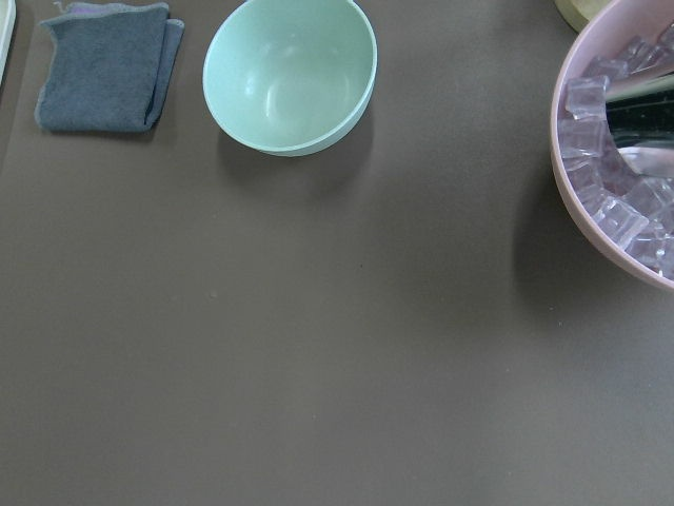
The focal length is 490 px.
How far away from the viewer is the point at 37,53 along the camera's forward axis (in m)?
0.486

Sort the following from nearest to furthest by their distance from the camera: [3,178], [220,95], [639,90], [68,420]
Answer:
[639,90] < [220,95] < [68,420] < [3,178]

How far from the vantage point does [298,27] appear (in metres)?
0.400

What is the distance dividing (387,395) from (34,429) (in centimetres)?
30.3

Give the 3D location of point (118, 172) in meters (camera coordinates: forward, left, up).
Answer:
(0.440, 0.199, 0.071)

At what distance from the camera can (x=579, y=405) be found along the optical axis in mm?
329

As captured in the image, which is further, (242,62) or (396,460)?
(242,62)

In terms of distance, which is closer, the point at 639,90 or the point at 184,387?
the point at 639,90

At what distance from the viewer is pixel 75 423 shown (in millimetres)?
404

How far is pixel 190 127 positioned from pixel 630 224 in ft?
1.148

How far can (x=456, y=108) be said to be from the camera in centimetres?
38.4

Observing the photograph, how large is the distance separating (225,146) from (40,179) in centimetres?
18.7

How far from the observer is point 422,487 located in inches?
13.38

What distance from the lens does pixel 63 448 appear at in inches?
15.85

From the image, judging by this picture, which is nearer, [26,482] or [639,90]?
[639,90]

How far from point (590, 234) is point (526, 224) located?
85 mm

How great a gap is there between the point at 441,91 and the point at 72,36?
0.359 metres

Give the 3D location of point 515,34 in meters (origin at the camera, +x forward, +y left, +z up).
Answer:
(0.384, -0.140, 0.172)

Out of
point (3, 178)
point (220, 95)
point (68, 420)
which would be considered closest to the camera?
point (220, 95)

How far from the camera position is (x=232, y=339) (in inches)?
15.30

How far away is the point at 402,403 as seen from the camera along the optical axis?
35.3 centimetres

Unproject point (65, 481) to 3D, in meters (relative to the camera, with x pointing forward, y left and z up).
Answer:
(0.397, 0.223, -0.188)

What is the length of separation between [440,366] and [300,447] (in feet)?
0.395
